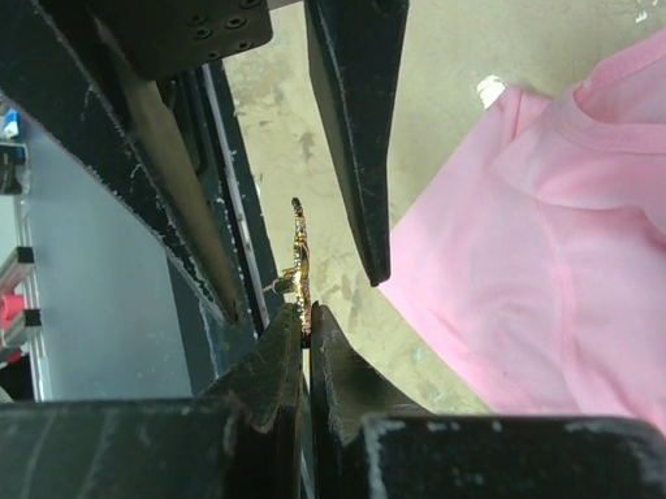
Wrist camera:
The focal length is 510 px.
[request] So how far away from us is the gold brooch in this picture? Measure in mm. Don't guess: give 'NOT_FOUND' if it isn't shown.
[reply] about 127 mm
[request] At what distance from the camera does the spot at <582, 5> appear? Measure in mm.
[reply] about 272 mm
[request] dist the spot at <648, 59> to the spot at <455, 74>? Measure in mm.
[reply] about 106 mm
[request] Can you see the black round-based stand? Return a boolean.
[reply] false
